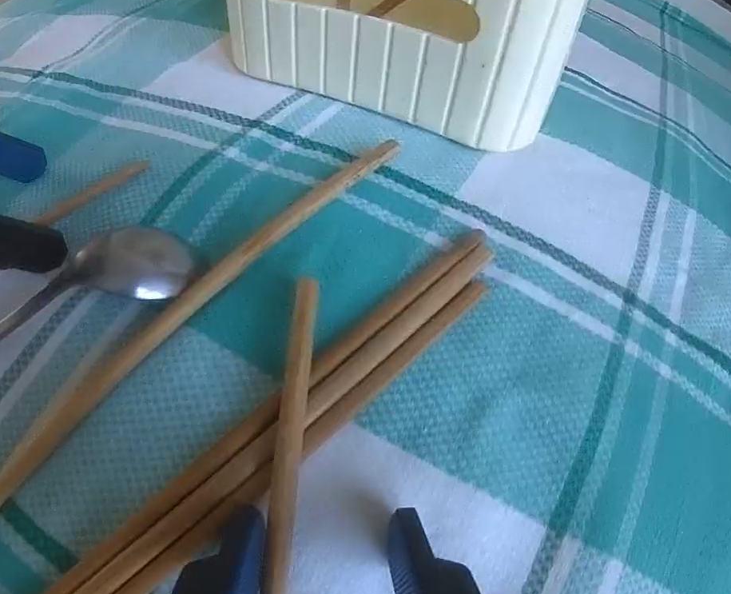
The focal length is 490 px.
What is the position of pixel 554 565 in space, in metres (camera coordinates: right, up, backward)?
(0.055, -0.072, -0.114)

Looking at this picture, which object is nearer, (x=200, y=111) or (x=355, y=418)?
(x=355, y=418)

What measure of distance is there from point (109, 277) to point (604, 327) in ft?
0.543

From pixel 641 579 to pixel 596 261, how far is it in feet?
0.383

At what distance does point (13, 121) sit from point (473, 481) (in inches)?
11.22

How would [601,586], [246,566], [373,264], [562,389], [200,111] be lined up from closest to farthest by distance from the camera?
[246,566]
[601,586]
[562,389]
[373,264]
[200,111]

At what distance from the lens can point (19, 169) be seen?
7.00 inches

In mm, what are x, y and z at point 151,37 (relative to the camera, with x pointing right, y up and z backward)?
(-128, 172, -259)

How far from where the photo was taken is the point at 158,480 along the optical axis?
119mm

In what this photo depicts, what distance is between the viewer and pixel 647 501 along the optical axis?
0.414 ft

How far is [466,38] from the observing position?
0.179 meters

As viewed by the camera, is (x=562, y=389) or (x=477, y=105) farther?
(x=477, y=105)

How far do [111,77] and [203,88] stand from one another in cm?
6.4

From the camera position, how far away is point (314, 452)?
0.128m

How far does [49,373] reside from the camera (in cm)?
13.2

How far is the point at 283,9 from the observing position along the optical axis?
0.191m

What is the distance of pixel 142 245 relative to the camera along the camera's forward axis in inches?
5.81

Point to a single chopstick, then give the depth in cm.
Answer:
(284, 468), 11.8 cm
